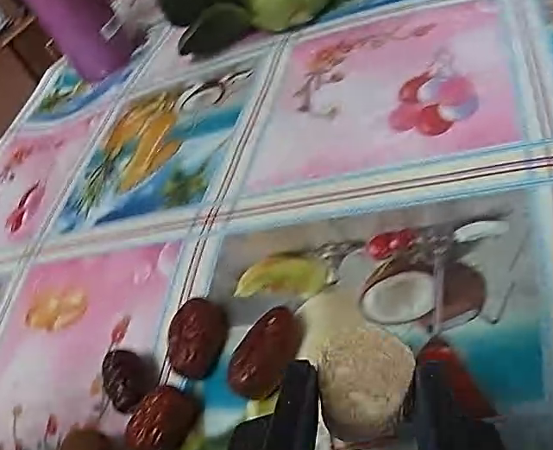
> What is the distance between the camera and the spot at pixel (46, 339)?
Somewhere near 0.25 meters.
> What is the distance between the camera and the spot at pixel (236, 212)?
Somewhere near 0.23 meters.
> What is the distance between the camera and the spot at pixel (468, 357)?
Somewhere near 0.14 meters.
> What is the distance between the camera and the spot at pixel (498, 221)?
Somewhere near 0.17 meters.
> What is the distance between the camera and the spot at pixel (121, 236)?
Somewhere near 0.27 meters.
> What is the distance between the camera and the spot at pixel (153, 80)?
Somewhere near 0.39 meters.
